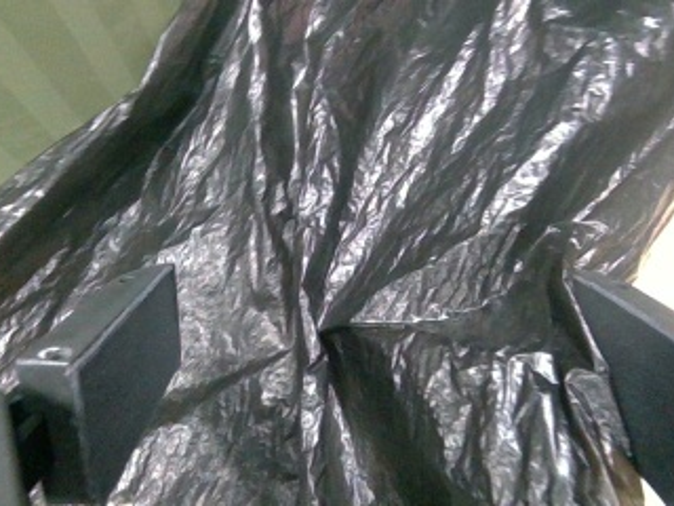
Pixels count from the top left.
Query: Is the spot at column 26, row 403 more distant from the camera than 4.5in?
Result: no
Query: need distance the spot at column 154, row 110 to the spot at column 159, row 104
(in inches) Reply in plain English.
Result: approx 0.1in
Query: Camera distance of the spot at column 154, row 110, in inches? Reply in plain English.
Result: Roughly 6.5in from the viewpoint.
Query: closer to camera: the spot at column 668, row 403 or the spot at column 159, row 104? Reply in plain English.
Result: The spot at column 668, row 403.
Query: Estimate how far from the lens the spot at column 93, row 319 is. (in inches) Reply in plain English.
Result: The depth is 2.8in.
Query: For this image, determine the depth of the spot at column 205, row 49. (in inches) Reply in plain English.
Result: The depth is 6.7in.
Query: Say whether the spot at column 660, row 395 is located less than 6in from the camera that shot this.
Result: yes
